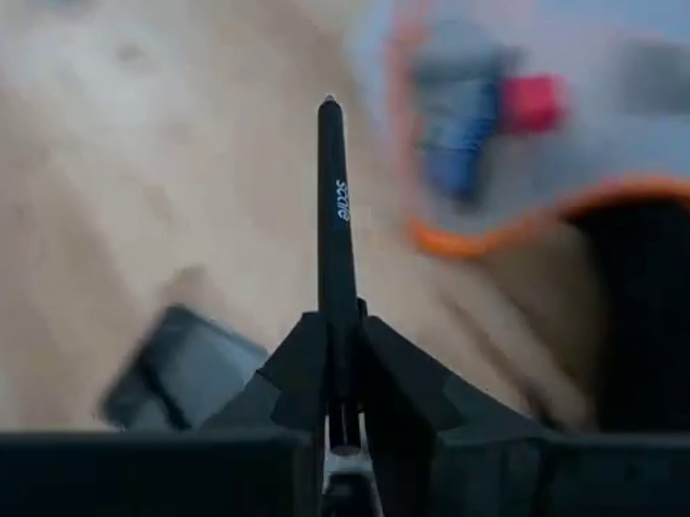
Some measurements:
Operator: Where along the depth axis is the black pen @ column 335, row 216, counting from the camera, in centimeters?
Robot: Depth: 12.5 centimeters.
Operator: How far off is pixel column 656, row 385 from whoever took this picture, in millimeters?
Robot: It's roughly 255 millimeters from the lens.
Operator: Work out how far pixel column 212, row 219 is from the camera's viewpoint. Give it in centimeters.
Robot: Looks like 28.4 centimeters.
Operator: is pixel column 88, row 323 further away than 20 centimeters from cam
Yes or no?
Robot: yes
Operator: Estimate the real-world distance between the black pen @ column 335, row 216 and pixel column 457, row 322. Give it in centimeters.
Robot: Estimated: 18.0 centimeters.
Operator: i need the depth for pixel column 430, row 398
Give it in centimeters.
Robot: About 6.8 centimeters from the camera.
